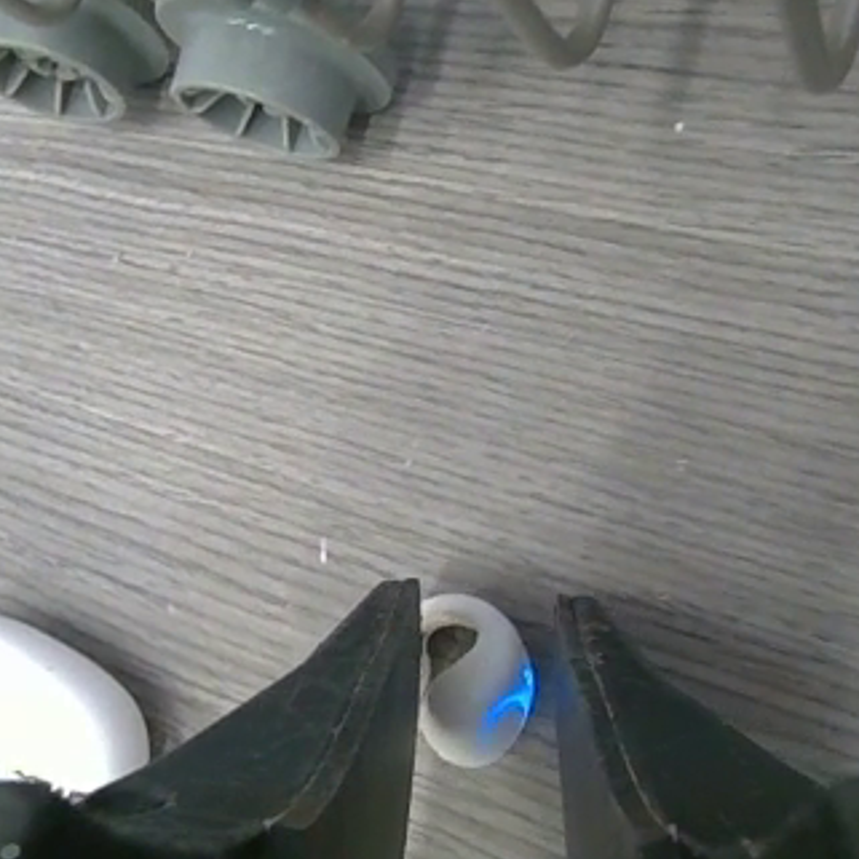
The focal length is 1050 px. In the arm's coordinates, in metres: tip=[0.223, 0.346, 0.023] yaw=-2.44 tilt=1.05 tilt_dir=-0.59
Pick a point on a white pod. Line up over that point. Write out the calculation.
White pod: at (477, 702)
Spot straight below the gripper: (485, 628)
Error right in the picture: about 0.000 m
Error up in the picture: about -0.011 m
Picture right, in the arm's axes = (cos(yaw), sin(yaw)) = (cos(-2.44), sin(-2.44)) = (-0.764, -0.645)
Picture up, in the arm's axes = (-sin(yaw), cos(yaw)) = (0.645, -0.764)
Move = error right * picture right + error up * picture up = 0.000 * (-0.764, -0.645) + (-0.011) * (0.645, -0.764) = (-0.007, 0.008) m
Goal = tip + move = (0.223, 0.346) + (-0.007, 0.008) = (0.216, 0.354) m
Length of the move = sqrt((-0.007)^2 + 0.008^2) = 0.011 m
Lined up already (within 0.02 m)? 0.011 < 0.02, so yes
